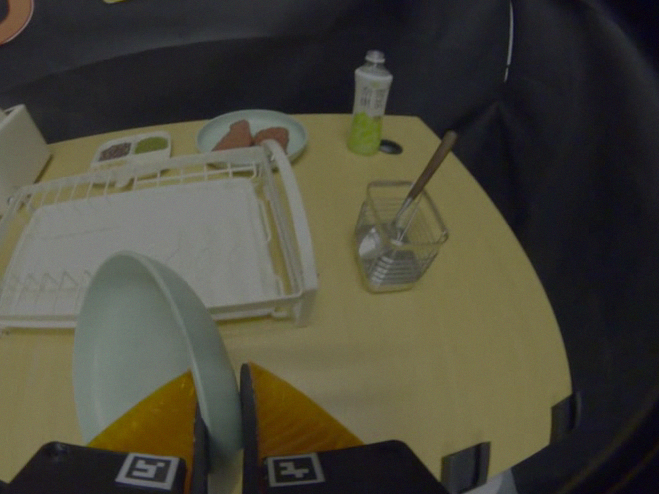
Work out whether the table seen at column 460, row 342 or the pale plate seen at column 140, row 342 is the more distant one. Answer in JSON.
{"result": "table"}
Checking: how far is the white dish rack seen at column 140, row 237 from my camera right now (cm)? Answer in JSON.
{"result_cm": 36.8}
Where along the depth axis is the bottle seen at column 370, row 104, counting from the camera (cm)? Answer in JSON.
{"result_cm": 48.0}
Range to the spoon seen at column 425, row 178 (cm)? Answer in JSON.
{"result_cm": 34.4}
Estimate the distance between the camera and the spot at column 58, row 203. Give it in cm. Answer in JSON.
{"result_cm": 38.2}
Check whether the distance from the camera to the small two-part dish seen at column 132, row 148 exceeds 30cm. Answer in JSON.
{"result": true}
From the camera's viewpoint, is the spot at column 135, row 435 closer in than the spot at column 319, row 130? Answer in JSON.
{"result": true}
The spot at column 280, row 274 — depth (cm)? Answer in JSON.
{"result_cm": 36.5}
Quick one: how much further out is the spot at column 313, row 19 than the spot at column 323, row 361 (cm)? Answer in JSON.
{"result_cm": 23.5}
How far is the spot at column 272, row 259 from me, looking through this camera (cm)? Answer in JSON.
{"result_cm": 37.7}
